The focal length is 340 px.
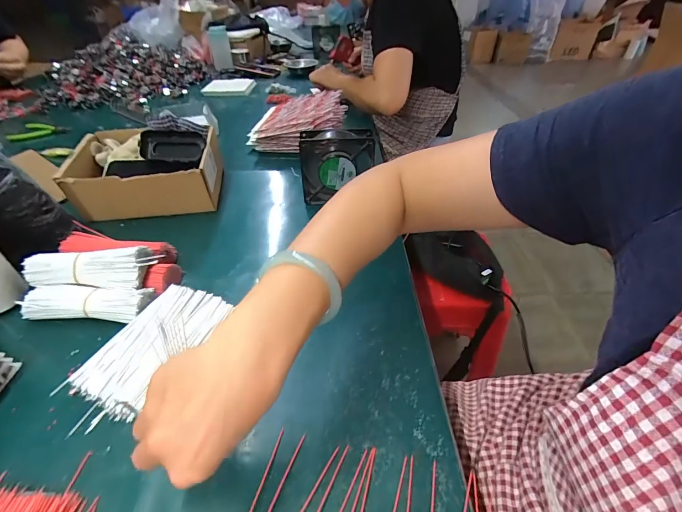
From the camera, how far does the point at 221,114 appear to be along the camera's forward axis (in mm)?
903

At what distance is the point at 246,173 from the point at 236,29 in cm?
80.7

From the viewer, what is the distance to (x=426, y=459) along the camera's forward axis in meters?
0.29

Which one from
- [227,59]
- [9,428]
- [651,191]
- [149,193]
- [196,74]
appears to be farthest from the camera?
[227,59]

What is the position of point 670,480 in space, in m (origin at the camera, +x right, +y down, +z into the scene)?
(0.170, 0.116, 0.175)

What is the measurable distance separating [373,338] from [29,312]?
1.328 ft

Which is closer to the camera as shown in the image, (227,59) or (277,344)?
(277,344)

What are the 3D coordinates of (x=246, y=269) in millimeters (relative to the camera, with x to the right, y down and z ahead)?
(-132, 19, 473)

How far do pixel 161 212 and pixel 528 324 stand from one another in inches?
47.47

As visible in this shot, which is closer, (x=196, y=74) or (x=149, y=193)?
(x=149, y=193)

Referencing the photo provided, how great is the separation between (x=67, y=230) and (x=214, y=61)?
3.308 feet

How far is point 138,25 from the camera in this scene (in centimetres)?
139.7

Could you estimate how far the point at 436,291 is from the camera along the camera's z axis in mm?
745

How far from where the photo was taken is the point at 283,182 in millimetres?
641

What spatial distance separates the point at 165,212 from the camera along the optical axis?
55.9 centimetres

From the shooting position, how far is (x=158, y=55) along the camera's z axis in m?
1.07

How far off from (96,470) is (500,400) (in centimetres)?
44.7

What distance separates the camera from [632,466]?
18.7 centimetres

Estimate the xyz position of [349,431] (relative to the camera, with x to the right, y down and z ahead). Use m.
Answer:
(0.007, 0.163, 0.314)

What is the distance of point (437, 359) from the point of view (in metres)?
1.20

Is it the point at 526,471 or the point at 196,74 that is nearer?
the point at 526,471

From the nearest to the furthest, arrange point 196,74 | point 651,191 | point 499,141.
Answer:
point 651,191, point 499,141, point 196,74

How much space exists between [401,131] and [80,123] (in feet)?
2.95
